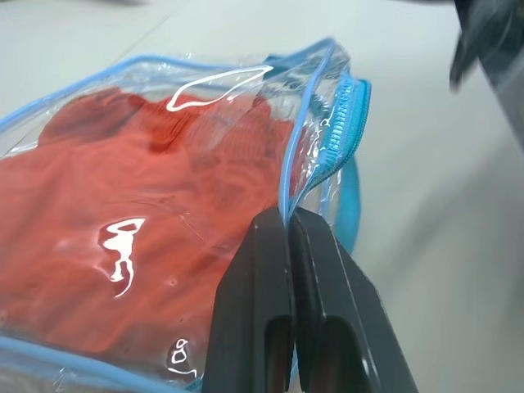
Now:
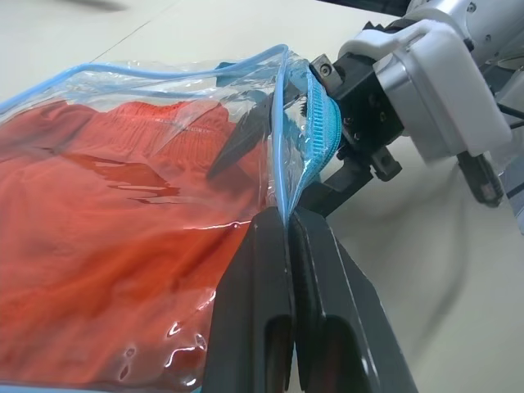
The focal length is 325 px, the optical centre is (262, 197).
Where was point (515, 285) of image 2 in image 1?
out of view
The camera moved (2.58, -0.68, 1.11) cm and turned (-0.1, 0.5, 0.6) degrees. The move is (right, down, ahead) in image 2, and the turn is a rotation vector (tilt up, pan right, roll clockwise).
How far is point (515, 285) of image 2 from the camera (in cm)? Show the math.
In image 1: out of view, so can't triangulate
Depth by eye ≈ 19.4 cm
